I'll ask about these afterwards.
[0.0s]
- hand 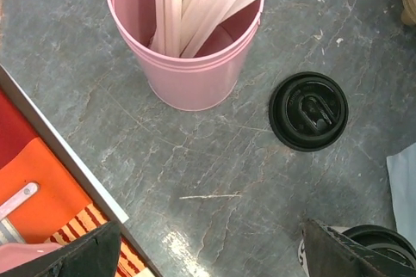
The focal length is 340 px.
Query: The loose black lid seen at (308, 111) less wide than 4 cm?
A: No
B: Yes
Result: A
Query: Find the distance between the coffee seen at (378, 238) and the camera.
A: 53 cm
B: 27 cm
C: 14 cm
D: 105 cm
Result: B
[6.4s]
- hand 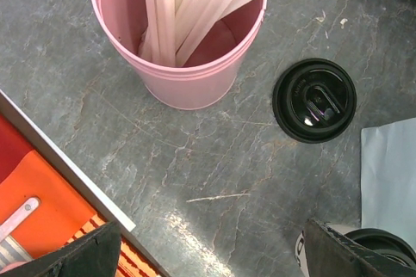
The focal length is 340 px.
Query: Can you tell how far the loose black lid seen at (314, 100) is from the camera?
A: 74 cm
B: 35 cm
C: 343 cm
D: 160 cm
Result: B
